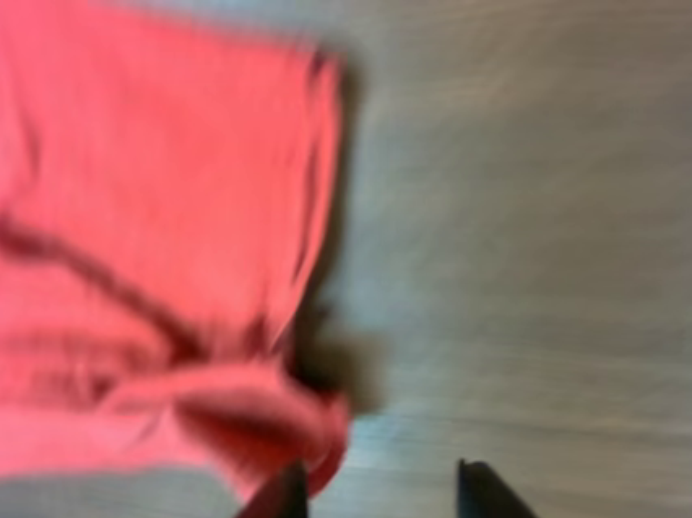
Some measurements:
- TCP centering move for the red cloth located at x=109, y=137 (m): left: 0.133, up: 0.035
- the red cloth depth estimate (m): 0.241
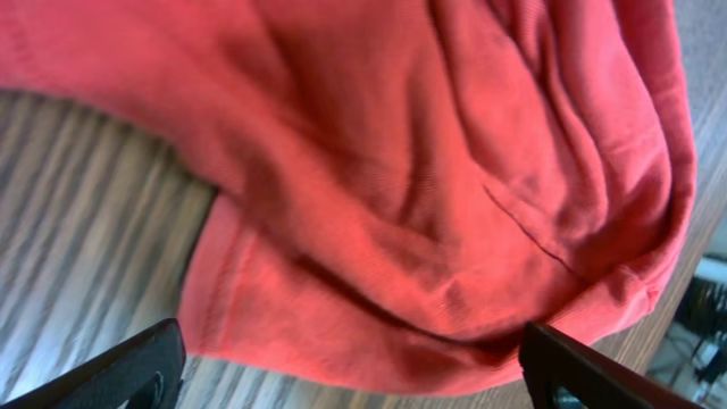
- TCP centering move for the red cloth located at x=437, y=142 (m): right: 0.026, up: 0.038
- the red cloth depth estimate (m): 0.124
